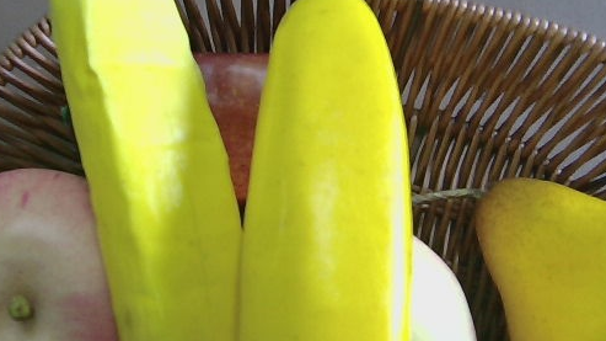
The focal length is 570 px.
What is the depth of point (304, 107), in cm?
13.5
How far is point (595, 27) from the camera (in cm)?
24.1
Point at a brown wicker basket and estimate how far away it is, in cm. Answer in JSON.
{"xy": [511, 95], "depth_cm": 21.6}
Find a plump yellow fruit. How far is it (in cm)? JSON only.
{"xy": [323, 339], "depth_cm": 11.6}
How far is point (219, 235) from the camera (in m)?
0.139
